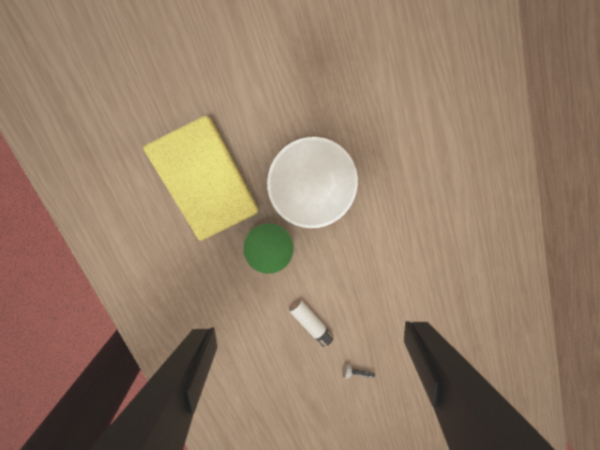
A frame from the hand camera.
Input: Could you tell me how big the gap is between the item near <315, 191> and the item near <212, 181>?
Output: Roughly 17 mm
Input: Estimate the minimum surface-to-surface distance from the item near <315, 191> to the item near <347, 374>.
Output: Roughly 205 mm
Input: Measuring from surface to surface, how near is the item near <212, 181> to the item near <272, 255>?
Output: Roughly 13 mm
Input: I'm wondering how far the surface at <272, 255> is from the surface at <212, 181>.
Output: Roughly 100 mm
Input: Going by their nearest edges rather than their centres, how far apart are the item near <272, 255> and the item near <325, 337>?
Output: Roughly 58 mm
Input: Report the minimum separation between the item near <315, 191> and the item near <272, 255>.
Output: Roughly 9 mm
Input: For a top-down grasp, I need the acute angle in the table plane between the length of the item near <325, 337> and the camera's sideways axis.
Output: Roughly 52°
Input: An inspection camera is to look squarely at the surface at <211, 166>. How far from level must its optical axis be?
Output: Roughly 90°
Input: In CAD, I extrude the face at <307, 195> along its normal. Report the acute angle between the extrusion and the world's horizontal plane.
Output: Roughly 90°
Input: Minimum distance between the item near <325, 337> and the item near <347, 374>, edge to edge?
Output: Roughly 49 mm
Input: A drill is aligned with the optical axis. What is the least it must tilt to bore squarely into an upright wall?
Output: Roughly 74°
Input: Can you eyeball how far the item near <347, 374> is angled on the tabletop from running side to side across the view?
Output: Roughly 16°
